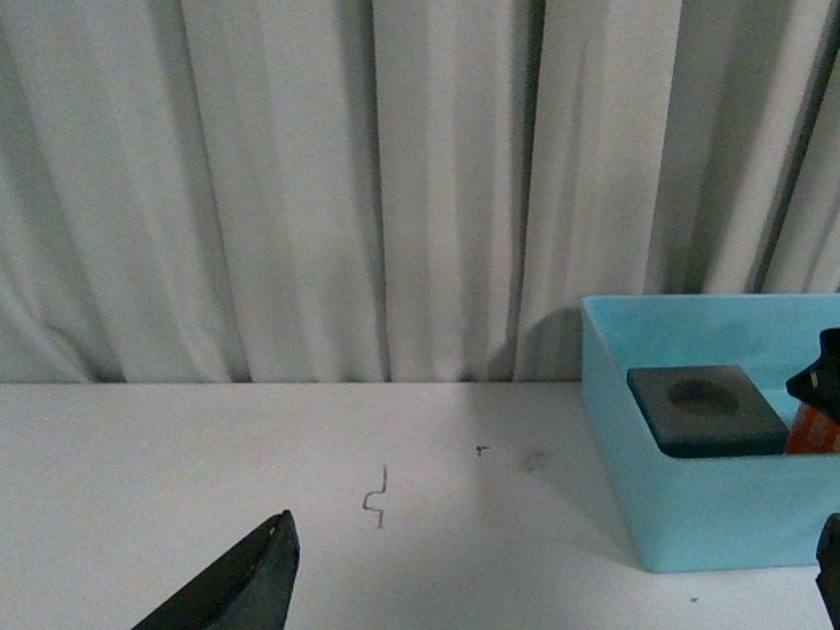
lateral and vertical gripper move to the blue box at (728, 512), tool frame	0.141 m to the right / 0.195 m down
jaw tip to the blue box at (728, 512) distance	0.329 m
